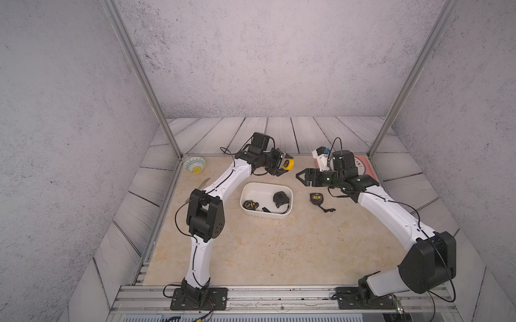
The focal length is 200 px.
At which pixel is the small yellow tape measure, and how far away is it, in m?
(288, 164), 0.863 m
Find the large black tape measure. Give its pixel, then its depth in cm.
(279, 198), 99.4 cm
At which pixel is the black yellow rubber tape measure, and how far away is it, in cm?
(250, 204), 97.6 cm
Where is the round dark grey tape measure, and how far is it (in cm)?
(316, 199), 99.3 cm
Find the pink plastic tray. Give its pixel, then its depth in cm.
(368, 171), 114.2 cm
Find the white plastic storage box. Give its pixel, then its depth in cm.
(263, 193), 105.5 cm
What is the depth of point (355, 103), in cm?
102.4
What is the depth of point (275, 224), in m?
0.947
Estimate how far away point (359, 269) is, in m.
0.815
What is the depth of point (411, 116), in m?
0.942
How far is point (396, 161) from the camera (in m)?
1.045
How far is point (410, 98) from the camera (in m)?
0.944
